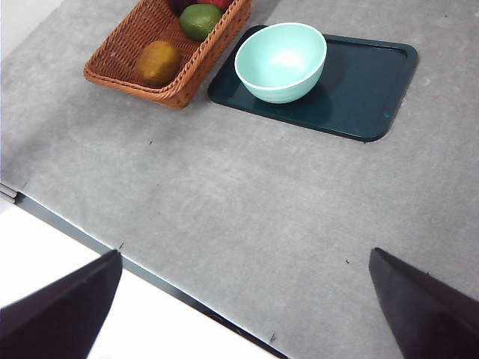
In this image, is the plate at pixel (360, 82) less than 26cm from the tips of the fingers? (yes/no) No
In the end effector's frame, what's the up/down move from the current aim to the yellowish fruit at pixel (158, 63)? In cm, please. Up 5.0cm
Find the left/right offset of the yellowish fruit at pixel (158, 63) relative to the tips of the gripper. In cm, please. Left 12.8cm
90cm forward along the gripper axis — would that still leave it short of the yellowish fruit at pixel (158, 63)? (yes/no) No
